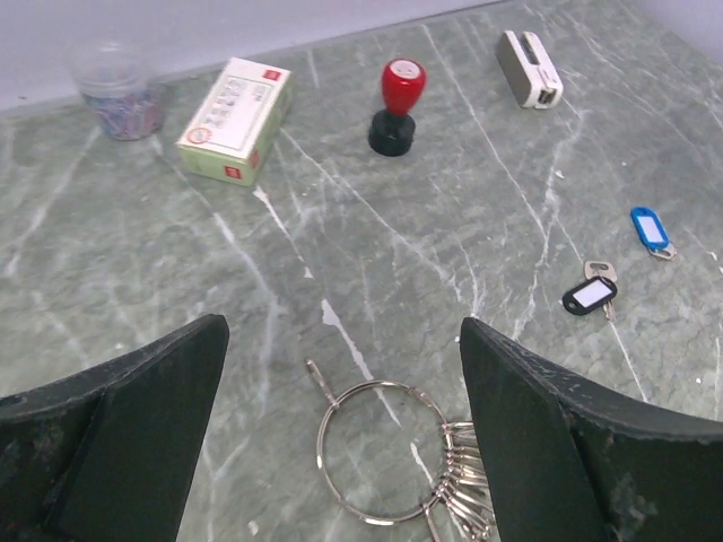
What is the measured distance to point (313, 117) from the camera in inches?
16.28

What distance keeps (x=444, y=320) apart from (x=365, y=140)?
187 millimetres

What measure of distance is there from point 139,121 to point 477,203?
0.292 meters

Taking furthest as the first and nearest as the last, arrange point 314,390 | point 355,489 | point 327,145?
point 327,145 > point 314,390 > point 355,489

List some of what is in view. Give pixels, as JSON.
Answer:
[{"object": "keyring", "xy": [379, 453]}]

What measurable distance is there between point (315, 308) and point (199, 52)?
31.0 centimetres

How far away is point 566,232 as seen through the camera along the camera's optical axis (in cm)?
37.7

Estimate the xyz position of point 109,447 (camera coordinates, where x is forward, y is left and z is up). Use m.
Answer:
(0.085, 0.049, -0.034)

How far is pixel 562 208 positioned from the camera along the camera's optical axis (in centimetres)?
39.1

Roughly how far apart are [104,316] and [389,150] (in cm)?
26.0

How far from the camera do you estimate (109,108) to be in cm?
34.7

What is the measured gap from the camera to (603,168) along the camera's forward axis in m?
0.425

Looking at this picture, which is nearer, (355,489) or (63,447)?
(63,447)

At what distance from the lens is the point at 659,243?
1.236ft

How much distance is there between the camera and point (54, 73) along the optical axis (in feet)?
1.281

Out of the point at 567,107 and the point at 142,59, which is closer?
the point at 142,59

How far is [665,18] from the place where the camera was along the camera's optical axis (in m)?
0.633

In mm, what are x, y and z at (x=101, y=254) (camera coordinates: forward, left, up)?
(315, 186, 14)
